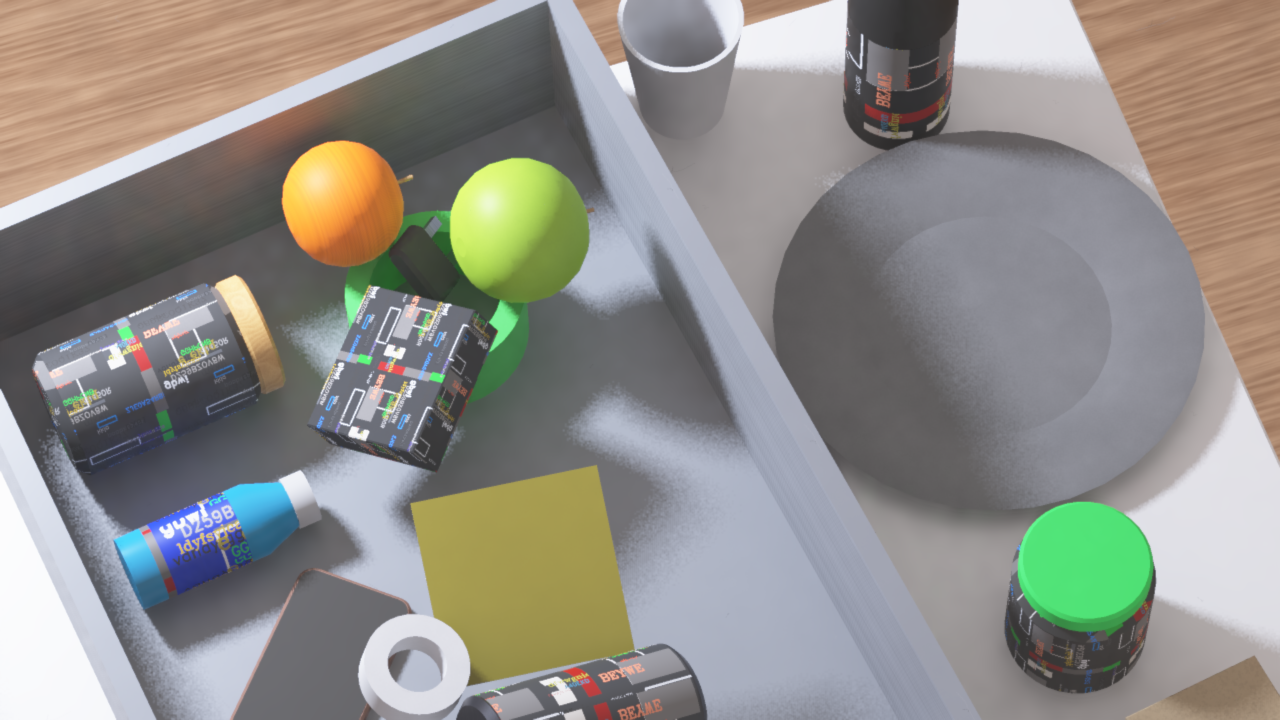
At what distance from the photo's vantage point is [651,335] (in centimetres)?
252.7

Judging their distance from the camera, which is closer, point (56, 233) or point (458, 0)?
point (56, 233)

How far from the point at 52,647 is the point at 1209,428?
66.7 centimetres

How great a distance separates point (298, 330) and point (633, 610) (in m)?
0.27

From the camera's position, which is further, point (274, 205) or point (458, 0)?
point (458, 0)

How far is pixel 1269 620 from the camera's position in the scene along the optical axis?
96.03 inches

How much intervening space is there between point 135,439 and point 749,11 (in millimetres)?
1097

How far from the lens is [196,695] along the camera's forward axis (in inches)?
95.56

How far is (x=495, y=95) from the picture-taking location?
2.56 metres

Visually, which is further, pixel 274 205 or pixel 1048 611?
pixel 274 205

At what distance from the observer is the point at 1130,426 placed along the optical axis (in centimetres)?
248.4

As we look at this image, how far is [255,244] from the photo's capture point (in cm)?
256.1

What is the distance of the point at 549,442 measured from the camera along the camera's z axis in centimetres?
249.6

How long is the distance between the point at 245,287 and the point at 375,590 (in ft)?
0.61

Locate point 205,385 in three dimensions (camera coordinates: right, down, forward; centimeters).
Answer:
(-24.4, 1.4, 245.1)

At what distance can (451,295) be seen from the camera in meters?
2.54

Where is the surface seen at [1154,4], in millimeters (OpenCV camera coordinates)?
(404, -279, 3430)
